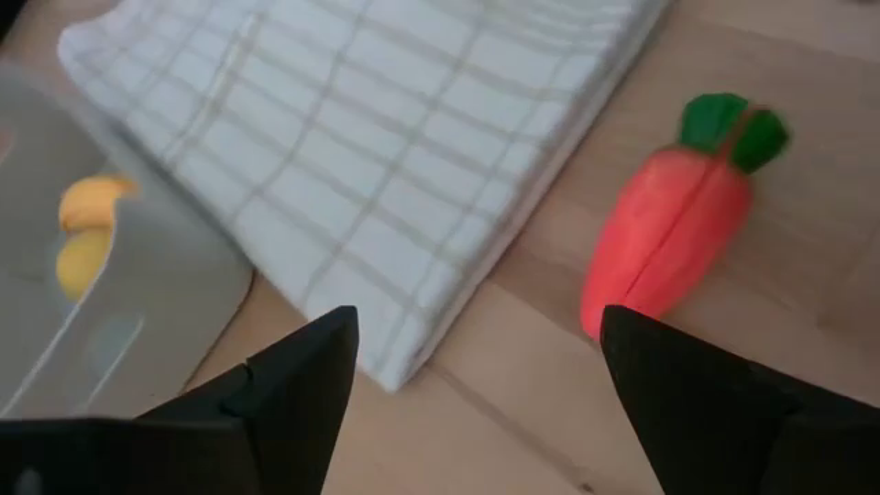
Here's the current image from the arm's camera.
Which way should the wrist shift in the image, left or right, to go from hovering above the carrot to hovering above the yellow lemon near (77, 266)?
left
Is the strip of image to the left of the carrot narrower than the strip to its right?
no
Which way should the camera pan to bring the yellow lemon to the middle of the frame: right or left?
left
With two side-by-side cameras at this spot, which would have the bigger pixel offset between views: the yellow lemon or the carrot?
the carrot
